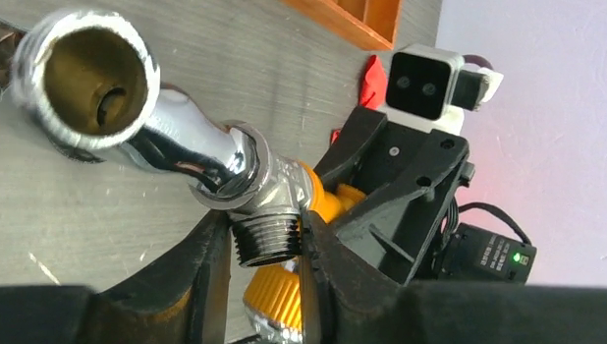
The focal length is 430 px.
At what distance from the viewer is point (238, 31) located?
16.76 inches

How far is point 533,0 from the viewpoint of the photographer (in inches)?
29.70

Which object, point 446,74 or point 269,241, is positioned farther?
point 446,74

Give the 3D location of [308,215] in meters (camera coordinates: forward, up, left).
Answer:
(0.132, -0.013, -0.001)

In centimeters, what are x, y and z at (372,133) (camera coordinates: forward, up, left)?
(26.6, 2.4, -4.2)

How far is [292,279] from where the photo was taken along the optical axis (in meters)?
0.19

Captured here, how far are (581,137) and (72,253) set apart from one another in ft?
2.44

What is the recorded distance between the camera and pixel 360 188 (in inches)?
10.52

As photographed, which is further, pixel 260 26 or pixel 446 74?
pixel 260 26

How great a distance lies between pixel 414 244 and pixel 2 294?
0.23 meters

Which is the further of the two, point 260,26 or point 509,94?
point 509,94

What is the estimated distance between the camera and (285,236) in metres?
0.13

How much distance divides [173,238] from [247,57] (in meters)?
0.20

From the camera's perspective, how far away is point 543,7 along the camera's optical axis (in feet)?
2.44

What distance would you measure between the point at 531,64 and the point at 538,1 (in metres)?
0.11

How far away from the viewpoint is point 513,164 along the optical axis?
762 mm

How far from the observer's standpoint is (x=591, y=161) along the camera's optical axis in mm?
700

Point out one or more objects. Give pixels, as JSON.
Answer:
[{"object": "shiny silver faucet", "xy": [146, 126]}]
